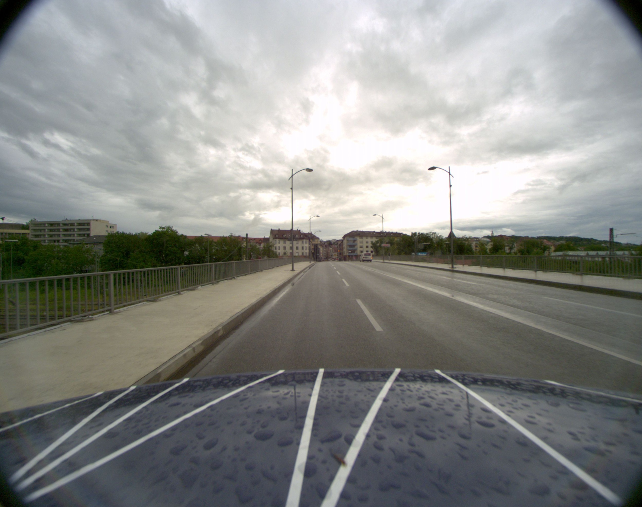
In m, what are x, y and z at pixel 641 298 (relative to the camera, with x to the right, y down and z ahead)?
(10.13, 1.36, 7.15)

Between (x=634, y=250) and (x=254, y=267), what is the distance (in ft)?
433

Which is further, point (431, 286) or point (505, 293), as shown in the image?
point (431, 286)

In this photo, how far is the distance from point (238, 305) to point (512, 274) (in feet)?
51.5

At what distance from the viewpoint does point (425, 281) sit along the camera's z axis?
12186mm

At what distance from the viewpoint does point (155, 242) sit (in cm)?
7817

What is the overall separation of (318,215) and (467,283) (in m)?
32.6

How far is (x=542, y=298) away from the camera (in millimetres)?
7781

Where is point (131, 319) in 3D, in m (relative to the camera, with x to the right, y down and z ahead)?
(-4.56, 1.51, 5.38)

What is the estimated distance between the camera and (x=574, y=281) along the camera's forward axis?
10.4m

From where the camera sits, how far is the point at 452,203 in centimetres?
1889

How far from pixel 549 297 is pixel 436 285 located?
3774mm

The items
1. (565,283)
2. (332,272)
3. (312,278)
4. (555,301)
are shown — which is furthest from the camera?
(332,272)

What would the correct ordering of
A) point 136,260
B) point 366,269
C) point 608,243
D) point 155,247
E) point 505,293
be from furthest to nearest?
1. point 155,247
2. point 136,260
3. point 608,243
4. point 366,269
5. point 505,293

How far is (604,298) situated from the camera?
7.96 m

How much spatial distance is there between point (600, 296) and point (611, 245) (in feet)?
204

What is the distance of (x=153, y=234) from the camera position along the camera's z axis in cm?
7980

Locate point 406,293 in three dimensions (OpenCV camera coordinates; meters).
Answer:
(3.29, 1.46, 8.76)

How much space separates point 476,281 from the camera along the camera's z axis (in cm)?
1238

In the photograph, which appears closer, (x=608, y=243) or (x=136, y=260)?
(x=608, y=243)

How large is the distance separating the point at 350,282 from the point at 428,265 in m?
14.5

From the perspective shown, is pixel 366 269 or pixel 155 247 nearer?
pixel 366 269

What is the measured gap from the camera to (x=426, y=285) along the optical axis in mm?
10585
